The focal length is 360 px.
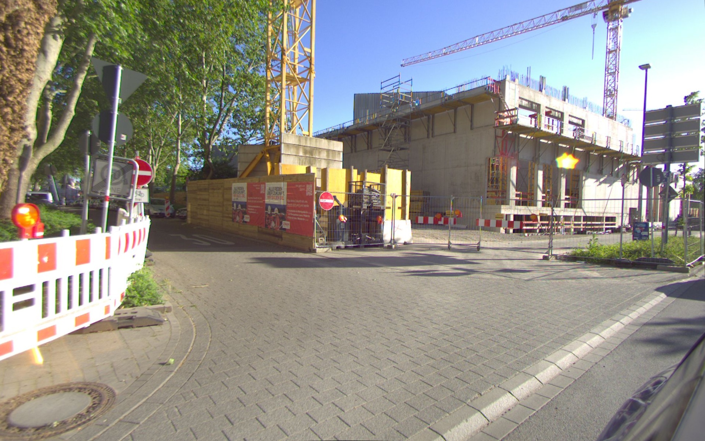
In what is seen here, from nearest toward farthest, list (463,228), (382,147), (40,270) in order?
(40,270) < (463,228) < (382,147)

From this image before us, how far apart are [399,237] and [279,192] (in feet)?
16.7

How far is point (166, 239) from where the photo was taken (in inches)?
521

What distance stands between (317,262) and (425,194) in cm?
2206

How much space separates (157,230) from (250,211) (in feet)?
15.2

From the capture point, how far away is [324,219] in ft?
48.6

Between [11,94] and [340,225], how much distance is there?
9357 mm

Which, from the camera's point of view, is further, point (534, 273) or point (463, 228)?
point (463, 228)

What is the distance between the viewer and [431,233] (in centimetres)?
2091

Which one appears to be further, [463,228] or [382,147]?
[382,147]

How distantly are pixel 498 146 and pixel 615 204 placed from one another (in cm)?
2077

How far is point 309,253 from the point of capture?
11.1m

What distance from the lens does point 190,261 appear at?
28.1 ft

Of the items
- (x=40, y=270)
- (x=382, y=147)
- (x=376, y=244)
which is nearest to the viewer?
(x=40, y=270)

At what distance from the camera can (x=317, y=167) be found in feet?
62.8

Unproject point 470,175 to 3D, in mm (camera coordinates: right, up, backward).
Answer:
(10021, 3239, -29800)

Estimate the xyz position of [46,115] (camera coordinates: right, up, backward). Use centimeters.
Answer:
(-1258, 403, -1522)

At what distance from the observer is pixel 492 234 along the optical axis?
2397 cm

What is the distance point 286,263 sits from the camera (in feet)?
29.3

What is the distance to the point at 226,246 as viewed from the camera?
11.9 metres

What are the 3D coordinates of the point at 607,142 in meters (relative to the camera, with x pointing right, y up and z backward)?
(23.54, 6.41, -33.02)

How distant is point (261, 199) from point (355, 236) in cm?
414

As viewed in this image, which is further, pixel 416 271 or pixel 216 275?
pixel 416 271
